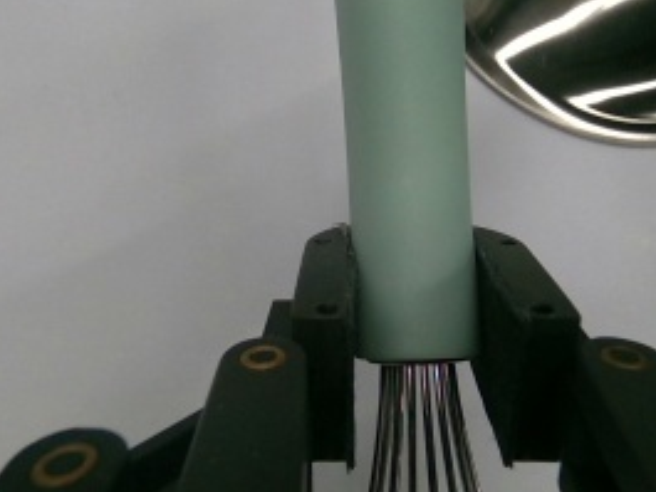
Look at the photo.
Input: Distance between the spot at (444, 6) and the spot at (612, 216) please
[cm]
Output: 12.6 centimetres
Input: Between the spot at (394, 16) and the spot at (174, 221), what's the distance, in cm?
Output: 10.7 centimetres
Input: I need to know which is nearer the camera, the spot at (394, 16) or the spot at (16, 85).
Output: the spot at (394, 16)
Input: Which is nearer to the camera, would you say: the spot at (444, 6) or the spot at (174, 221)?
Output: the spot at (444, 6)
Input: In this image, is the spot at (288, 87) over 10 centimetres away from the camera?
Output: yes
